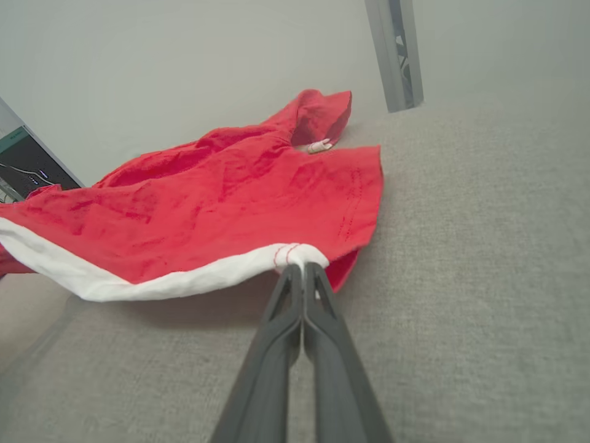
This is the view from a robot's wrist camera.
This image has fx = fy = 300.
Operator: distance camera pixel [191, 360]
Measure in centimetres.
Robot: I'd estimate 15.6 centimetres.
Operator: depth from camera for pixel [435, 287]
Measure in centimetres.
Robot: Depth: 13.5 centimetres.
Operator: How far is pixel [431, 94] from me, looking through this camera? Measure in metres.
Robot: I'd say 0.582 metres.
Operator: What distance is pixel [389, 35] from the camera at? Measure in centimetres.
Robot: Pixel [389, 35] sits about 54.1 centimetres away.
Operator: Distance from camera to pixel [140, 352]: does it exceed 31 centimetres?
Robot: Nope
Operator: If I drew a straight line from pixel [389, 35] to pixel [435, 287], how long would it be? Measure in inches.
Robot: Close to 21.5 inches.
